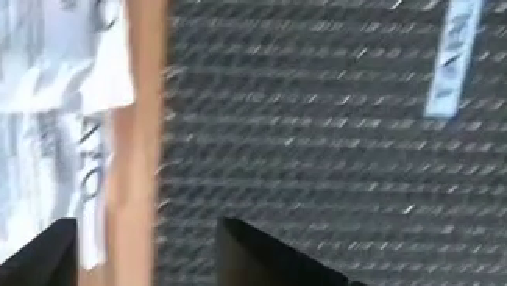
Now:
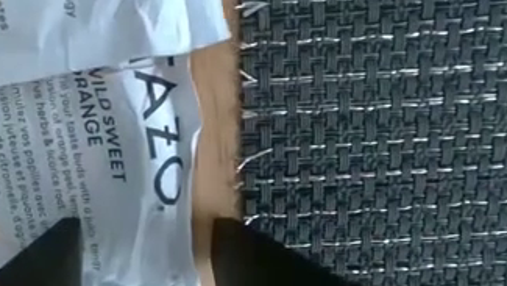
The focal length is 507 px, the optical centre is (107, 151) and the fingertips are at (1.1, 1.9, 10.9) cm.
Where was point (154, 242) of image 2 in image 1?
[80, 220]
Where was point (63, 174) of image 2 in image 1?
[24, 173]
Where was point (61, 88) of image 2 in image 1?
[29, 120]
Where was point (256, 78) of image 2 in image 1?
[173, 116]
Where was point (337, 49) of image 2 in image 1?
[225, 102]
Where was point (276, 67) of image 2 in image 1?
[186, 111]
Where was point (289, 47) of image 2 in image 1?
[194, 100]
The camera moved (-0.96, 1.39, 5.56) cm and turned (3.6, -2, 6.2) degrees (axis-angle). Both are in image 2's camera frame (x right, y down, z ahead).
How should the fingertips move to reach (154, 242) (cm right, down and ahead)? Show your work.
Same point in image 1: (80, 220)
Lens distortion: small
With the camera's turn undone = (80, 220) rotated by (-3.6, 2, -6.2) degrees = (107, 254)
Disparity in x = 107 - 154 = -47 px
Pixels from centre = 107 - 107 = 0 px
Depth = (focal length · move right - pixels from centre · move ahead) / disparity = (507 · (-0.96) - 0 · 5.56) / (-47) = (-486.72 - 0) / (-47) = -486.72 / (-47) = 10.4 cm
Right of the camera = (x - centre x) · depth / focal length = (154 - 107) · 10.4 / 507 = 1.0 cm
Down from the camera = (y - centre y) · depth / focal length = (242 - 151) · 10.4 / 507 = 1.9 cm
Offset = (right, down, depth) - fingertips = (1.0, 1.9, 10.4) - (1.1, 1.9, 10.9) = (-0.1, 0.0, -0.5) cm
Would the fingertips close on that exact spot? yes
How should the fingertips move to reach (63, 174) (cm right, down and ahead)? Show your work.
Same point in image 1: (24, 173)
Lens distortion: small
With the camera's turn undone = (24, 173) rotated by (-3.6, 2, -6.2) degrees = (46, 213)
Disparity in y = 213 - 174 = 39 px
Pixels from centre = 213 - 151 = 62 px
Depth = (focal length · move down - pixels from centre · move ahead) / disparity = (507 · 1.39 - 62 · 5.56) / 39 = (704.73 - 344.72) / 39 = 360.01 / 39 = 9.2 cm
Right of the camera = (x - centre x) · depth / focal length = (63 - 107) · 9.2 / 507 = -0.8 cm
Down from the camera = (y - centre y) · depth / focal length = (174 - 151) · 9.2 / 507 = 0.4 cm
Offset = (right, down, depth) - fingertips = (-0.8, 0.4, 9.2) - (1.1, 1.9, 10.9) = (-1.9, -1.5, -1.7) cm
Would the fingertips close on that exact spot? no
